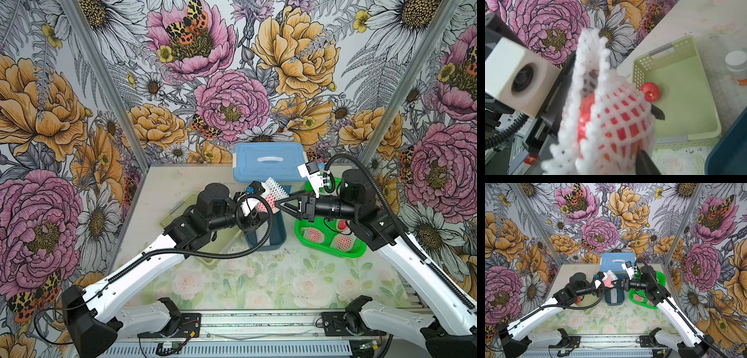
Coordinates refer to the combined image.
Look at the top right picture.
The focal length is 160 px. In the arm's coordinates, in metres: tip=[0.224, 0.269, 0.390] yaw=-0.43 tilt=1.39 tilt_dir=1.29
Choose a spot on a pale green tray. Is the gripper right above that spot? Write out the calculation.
Pale green tray: at (687, 112)
Spot straight below the gripper: (601, 157)
Gap right in the picture ~ -0.001 m
Gap up in the picture ~ 0.228 m
Picture right, in the arm's axes = (cos(yaw), sin(yaw)) = (cos(-0.43), sin(-0.43)) = (0.909, -0.417)
Picture up, in the arm's axes = (-sin(yaw), cos(yaw)) = (0.417, 0.909)
Move = gap right * picture right + gap up * picture up = -0.001 * (0.909, -0.417) + 0.228 * (0.417, 0.909) = (0.094, 0.208) m
Target = tip + move = (0.224, 0.269) + (0.094, 0.208) = (0.318, 0.477) m
Length of the move = sqrt(0.094**2 + 0.208**2) = 0.228 m
Lined up (within 0.02 m)? 0.228 >= 0.02, so no
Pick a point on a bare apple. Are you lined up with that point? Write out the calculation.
Bare apple: at (650, 92)
Spot straight below the gripper: (601, 157)
Gap right in the picture ~ -0.070 m (measured parallel to the ground, though from here the point appears right of the landing spot)
Gap up in the picture ~ 0.300 m
Picture right, in the arm's axes = (cos(yaw), sin(yaw)) = (cos(-0.43), sin(-0.43)) = (0.909, -0.417)
Picture up, in the arm's axes = (-sin(yaw), cos(yaw)) = (0.417, 0.909)
Move = gap right * picture right + gap up * picture up = -0.070 * (0.909, -0.417) + 0.300 * (0.417, 0.909) = (0.061, 0.302) m
Target = tip + move = (0.224, 0.269) + (0.061, 0.302) = (0.285, 0.571) m
Length of the move = sqrt(0.061**2 + 0.302**2) = 0.308 m
Lined up (within 0.02 m)? 0.308 >= 0.02, so no
